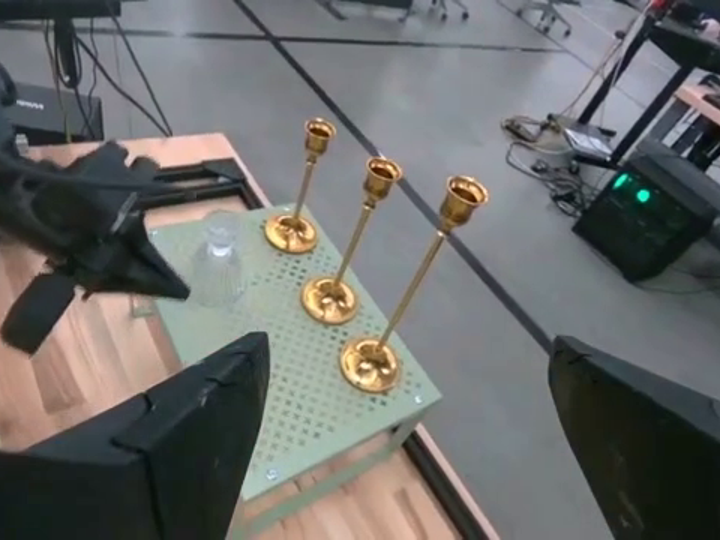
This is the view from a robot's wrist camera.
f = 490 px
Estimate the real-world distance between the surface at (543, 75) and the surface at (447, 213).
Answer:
Just about 4680 mm.
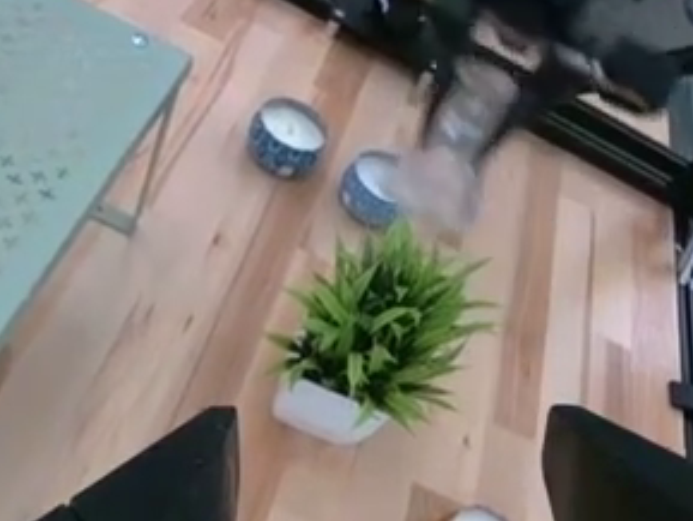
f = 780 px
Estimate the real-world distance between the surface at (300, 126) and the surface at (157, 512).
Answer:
Just about 589 mm.
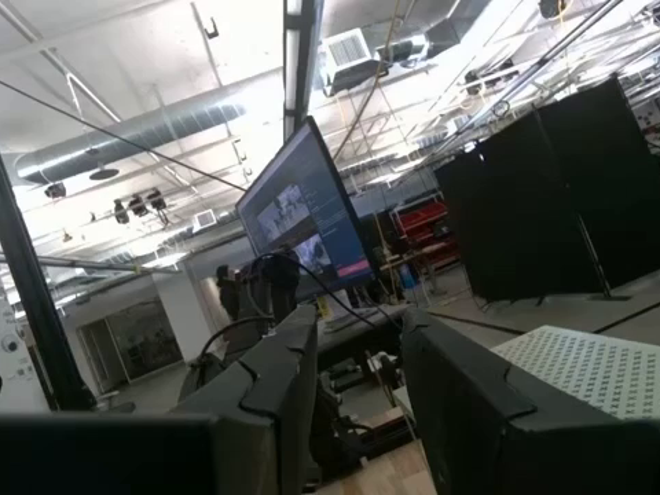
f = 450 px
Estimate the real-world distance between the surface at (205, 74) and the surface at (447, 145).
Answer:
Just about 2823 mm.
